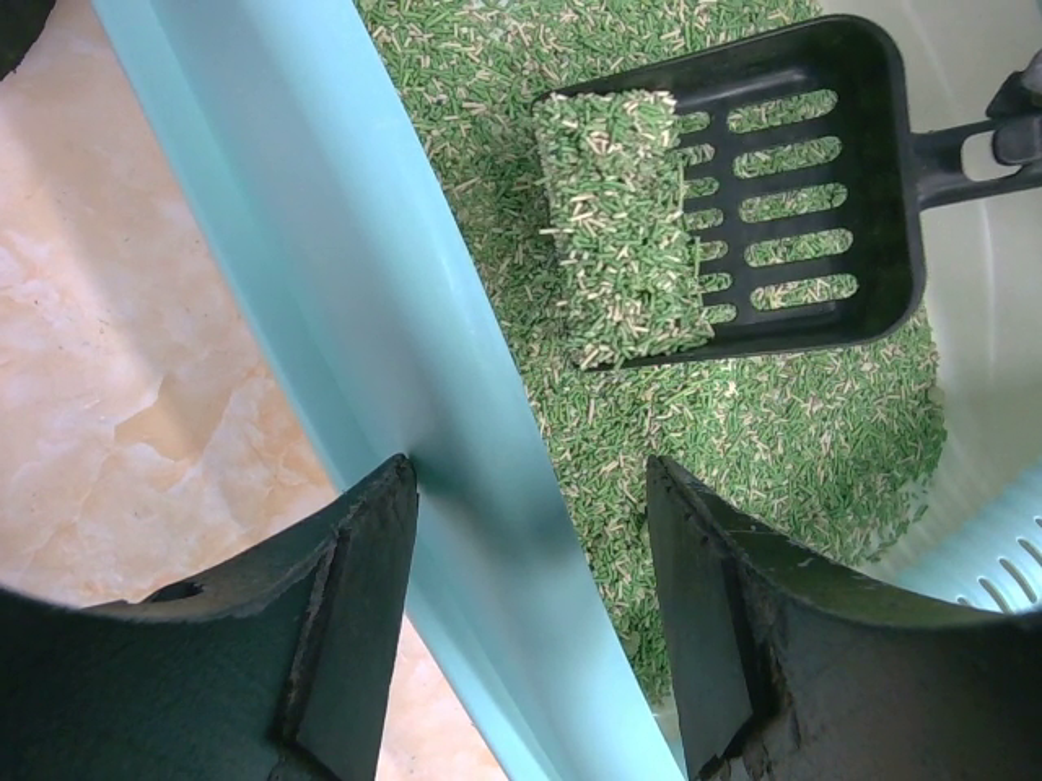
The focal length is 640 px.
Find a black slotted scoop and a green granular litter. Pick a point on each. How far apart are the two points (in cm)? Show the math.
Black slotted scoop: at (896, 171), depth ≈ 18.9 cm
Green granular litter: at (612, 166), depth ≈ 20.8 cm
Gap in the image plane ≈ 8.3 cm
Depth gap = 20.8 − 18.9 = 1.9 cm
Distance = √(gap in the image plane² + depth gap²) = √(8.3² + 1.9²) = 8.5 cm
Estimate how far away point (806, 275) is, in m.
0.21
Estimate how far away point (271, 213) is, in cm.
14.4
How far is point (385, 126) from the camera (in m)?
0.11
